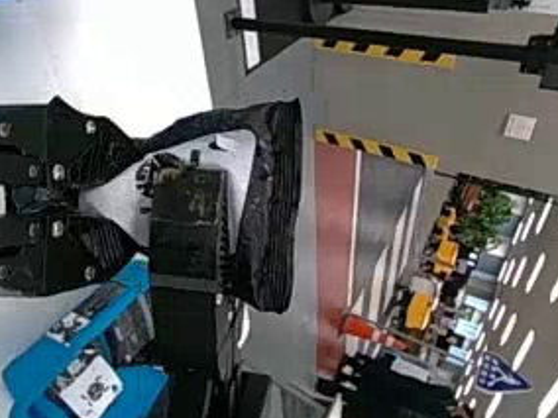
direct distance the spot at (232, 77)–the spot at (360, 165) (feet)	7.3
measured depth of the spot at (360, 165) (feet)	12.7
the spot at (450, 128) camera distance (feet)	7.6
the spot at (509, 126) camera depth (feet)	7.1
